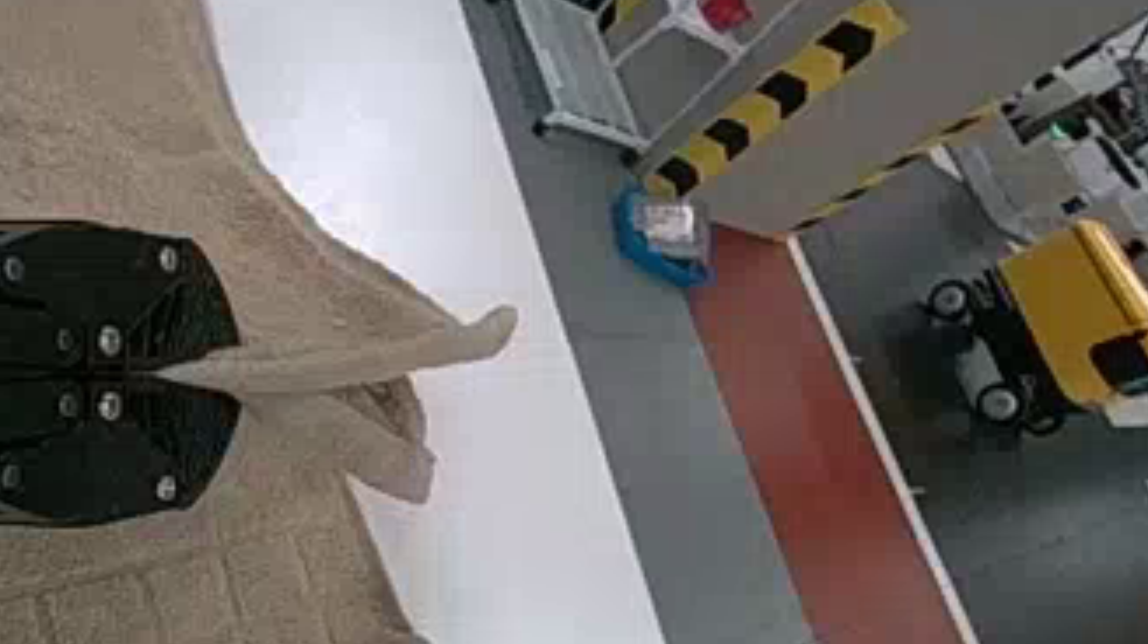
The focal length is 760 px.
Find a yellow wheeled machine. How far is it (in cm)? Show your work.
Position in the image: (1076, 344)
Edge pixels: (1024, 253), (1090, 407)
Size in pixels = sqrt((1090 - 1024)^2 + (407 - 253)^2) = 168 px
True size ≈ 72.8 cm
Distance = focal length * true size / size in pixels = 760 * 72.8 / 168 = 329.3 cm
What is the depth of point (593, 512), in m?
0.42
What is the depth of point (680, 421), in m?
1.95
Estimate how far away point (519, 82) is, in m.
2.23
